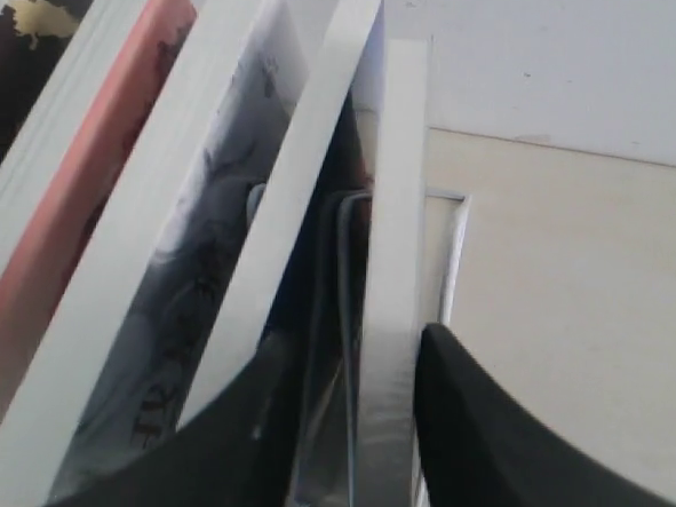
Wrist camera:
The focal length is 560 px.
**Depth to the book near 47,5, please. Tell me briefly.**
7.6 in or so.

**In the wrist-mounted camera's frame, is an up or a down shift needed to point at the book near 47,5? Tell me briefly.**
Direction: up.

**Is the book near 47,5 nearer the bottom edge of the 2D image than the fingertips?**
No.

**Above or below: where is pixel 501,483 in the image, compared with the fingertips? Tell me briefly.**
Pixel 501,483 appears below the fingertips in the image.

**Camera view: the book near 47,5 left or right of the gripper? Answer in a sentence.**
I'm going with left.

